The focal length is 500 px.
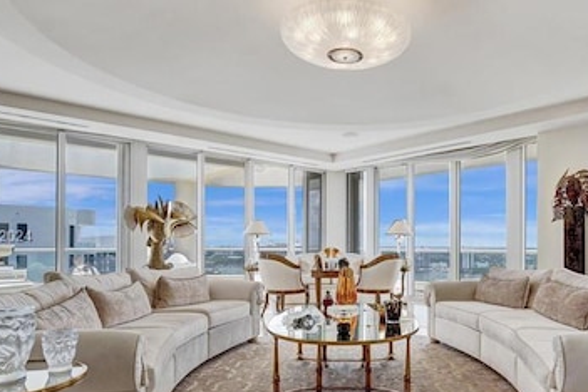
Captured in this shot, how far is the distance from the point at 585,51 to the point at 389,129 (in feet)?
10.9

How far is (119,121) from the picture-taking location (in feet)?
22.9

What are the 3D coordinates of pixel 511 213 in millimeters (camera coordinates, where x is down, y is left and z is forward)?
(266, -3304, 7216)

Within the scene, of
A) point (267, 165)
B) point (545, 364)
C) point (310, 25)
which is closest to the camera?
point (545, 364)

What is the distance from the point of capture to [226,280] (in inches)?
215

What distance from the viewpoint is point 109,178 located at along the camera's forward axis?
25.6 feet

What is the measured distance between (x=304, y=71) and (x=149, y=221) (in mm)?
2267

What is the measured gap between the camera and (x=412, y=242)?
9.00m

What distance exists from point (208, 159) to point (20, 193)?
2854 millimetres

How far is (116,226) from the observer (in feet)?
25.4

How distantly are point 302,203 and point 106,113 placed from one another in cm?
434

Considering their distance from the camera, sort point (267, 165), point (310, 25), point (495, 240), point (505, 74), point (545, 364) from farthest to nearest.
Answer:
point (267, 165) > point (495, 240) > point (505, 74) > point (310, 25) > point (545, 364)

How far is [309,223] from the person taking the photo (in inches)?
404

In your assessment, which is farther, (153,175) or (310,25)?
(153,175)

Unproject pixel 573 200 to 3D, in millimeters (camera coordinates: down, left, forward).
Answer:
(48, -3379, 5683)

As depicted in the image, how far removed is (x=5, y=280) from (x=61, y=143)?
1.95 meters

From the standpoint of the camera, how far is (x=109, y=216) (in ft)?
25.4

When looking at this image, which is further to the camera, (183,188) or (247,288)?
(183,188)

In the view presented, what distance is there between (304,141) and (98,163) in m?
3.17

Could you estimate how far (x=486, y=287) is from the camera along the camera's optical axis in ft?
15.9

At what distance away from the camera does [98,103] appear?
21.5 feet

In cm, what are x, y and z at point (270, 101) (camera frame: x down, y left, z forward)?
(-106, 24, 588)

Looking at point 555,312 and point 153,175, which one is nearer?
point 555,312
